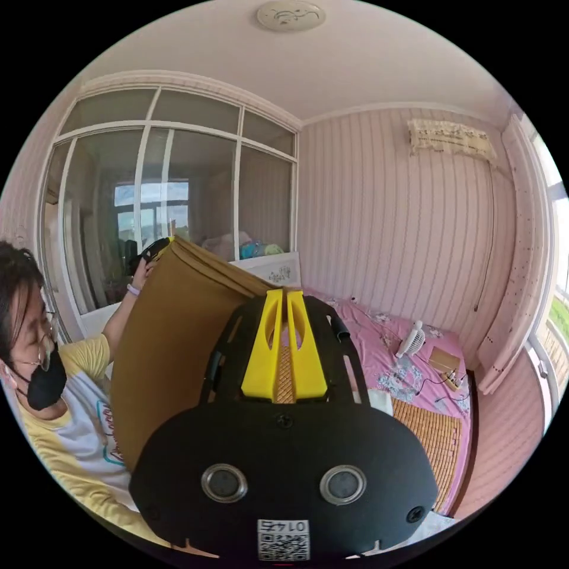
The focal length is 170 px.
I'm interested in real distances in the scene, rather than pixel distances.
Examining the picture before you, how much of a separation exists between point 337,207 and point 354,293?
38.90 inches

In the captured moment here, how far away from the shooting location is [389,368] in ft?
2.985

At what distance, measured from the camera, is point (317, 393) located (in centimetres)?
5.7

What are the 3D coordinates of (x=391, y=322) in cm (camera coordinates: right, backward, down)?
(104.3, -142.4, 31.1)

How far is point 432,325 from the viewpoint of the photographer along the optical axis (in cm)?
131.2

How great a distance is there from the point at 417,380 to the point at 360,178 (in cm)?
185.7

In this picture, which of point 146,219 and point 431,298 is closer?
point 146,219

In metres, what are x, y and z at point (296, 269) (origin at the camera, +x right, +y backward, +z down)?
(0.142, -2.090, -0.266)

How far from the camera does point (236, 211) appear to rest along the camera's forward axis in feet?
4.616

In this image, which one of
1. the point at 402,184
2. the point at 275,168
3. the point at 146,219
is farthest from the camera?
the point at 275,168

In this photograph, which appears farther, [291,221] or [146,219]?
[291,221]

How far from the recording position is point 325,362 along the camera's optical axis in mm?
67

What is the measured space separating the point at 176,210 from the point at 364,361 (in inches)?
69.62

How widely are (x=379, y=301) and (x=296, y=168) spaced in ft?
6.196

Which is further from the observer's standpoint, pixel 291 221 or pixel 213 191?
pixel 291 221

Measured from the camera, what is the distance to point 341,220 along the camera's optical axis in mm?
1683

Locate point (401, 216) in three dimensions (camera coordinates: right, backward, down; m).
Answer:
(1.125, -1.286, -0.713)

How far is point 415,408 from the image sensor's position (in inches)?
23.41

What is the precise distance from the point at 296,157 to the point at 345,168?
0.682 m

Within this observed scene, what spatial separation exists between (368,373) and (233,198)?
1737 mm

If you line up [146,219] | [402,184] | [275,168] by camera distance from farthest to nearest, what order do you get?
[275,168] → [402,184] → [146,219]

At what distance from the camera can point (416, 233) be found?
124.3 cm

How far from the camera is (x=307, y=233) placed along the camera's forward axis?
6.527 ft
